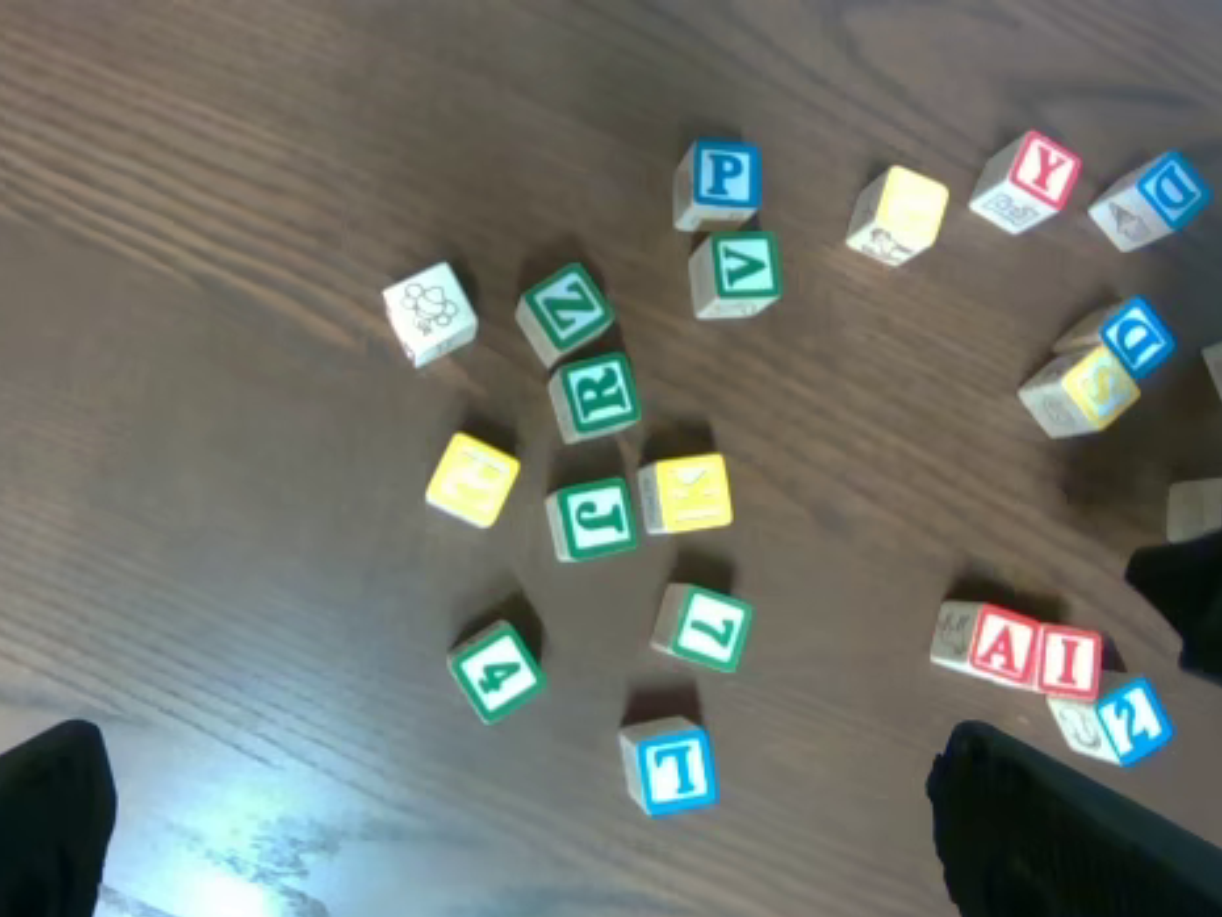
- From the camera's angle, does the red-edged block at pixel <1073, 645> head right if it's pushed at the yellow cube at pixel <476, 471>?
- No
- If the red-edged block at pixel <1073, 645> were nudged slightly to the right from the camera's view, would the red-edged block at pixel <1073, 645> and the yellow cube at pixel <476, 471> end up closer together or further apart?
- Further apart
